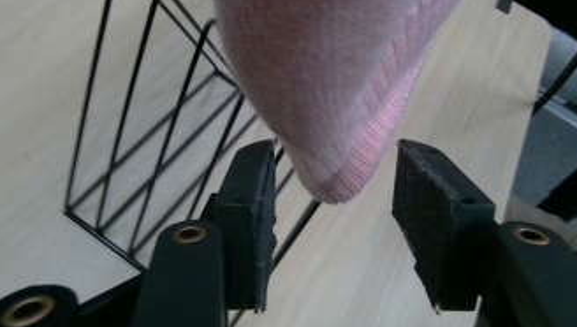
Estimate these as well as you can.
[request] I need the actual distance from the surface at <349, 264> to the surface at <171, 46>, not the on-screen one. [meters]
[reply] That's roughly 0.283 m.
[request] What's the range from the camera to the surface at <349, 264> in meters?
[reply] Roughly 0.337 m.
[request] How far off is the surface at <41, 276> from the surface at <509, 46> in meters?
[reply] Best guess: 0.592 m.
[request] In terms of distance from the camera, by what margin does the surface at <509, 46> exceed the surface at <78, 197> in meters?
[reply] Approximately 0.196 m.
[request] What's the distance from my viewpoint to the surface at <7, 206> in meters?
[reply] 0.306 m.
[request] The surface at <171, 46> — depth in meters?
[reply] Approximately 0.401 m.
[request] How far is the surface at <41, 276> from where the picture was taken in meters?
[reply] The camera is 0.289 m from the surface at <41, 276>.
[request] Can you tell how far the surface at <65, 67> is from the camera in meters?
[reply] I'd say 0.367 m.
